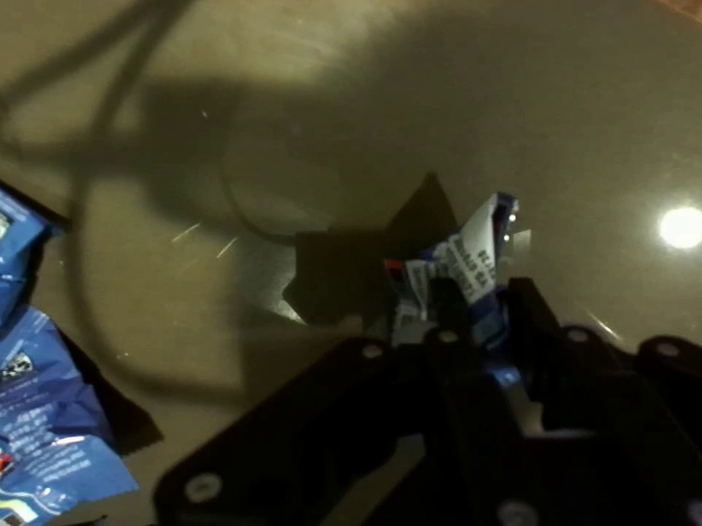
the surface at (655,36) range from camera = 0.17 m
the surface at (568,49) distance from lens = 0.17 m
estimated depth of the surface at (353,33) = 0.17 m
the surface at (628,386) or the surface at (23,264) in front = the surface at (628,386)
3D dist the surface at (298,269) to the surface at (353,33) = 0.08 m
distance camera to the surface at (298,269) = 0.19 m
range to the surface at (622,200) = 0.18 m
